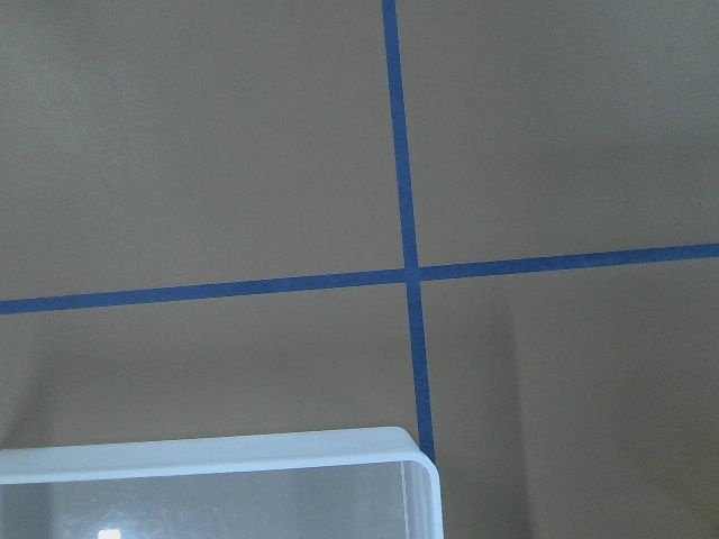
* **depth reading for point (666,16):** 37.1 cm
* **depth reading for point (457,289):** 36.5 cm
* **depth reading for point (251,341):** 36.9 cm
* **depth reading for point (127,394):** 37.0 cm
* **depth reading for point (296,334):** 36.8 cm
* **depth reading for point (170,436):** 36.7 cm
* **measured depth of point (226,522):** 36.0 cm
